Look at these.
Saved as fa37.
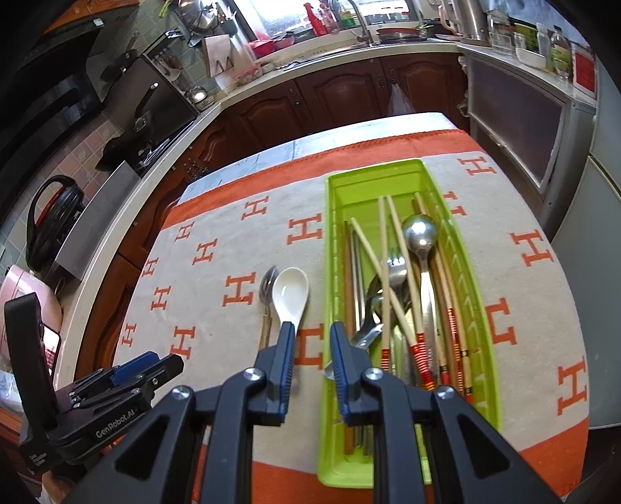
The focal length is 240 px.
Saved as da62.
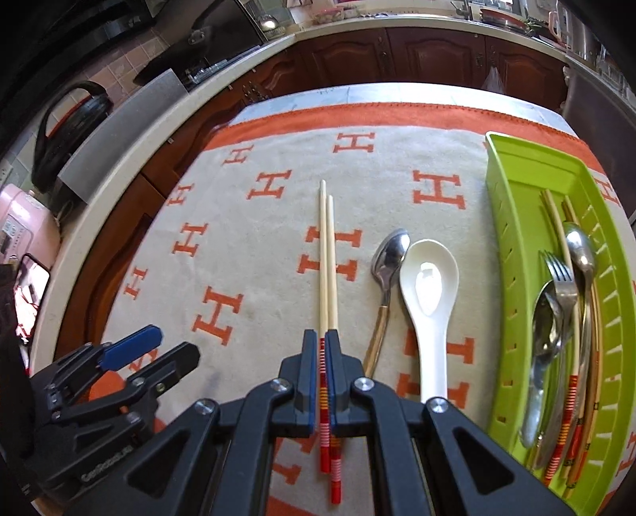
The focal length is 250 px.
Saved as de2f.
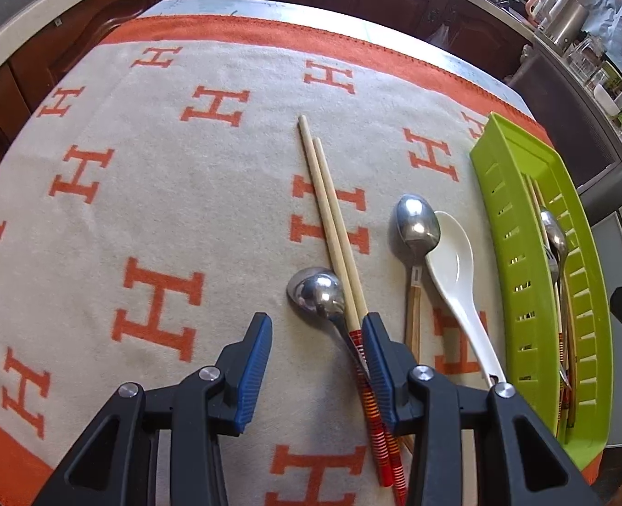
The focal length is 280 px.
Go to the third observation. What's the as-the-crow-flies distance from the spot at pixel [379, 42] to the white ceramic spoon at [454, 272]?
31.3 centimeters

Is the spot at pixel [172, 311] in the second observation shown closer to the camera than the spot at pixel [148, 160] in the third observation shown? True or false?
False

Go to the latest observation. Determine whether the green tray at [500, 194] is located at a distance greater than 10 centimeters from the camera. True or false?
True

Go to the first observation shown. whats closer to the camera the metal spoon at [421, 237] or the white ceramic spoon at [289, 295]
The metal spoon

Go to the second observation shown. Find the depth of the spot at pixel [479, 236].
15.8 centimeters

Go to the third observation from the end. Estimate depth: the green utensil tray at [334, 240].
22.8 centimeters

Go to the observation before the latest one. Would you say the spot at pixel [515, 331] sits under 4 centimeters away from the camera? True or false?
False

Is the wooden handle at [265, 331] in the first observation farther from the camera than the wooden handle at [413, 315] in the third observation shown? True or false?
True

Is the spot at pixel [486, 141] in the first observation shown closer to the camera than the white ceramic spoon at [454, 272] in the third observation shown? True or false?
False

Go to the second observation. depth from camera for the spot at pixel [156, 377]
10.2 centimeters

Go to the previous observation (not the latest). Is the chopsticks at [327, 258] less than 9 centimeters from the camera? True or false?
False

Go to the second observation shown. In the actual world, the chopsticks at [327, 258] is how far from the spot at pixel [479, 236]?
12.2 centimeters

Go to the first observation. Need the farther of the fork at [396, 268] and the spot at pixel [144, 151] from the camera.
The spot at pixel [144, 151]

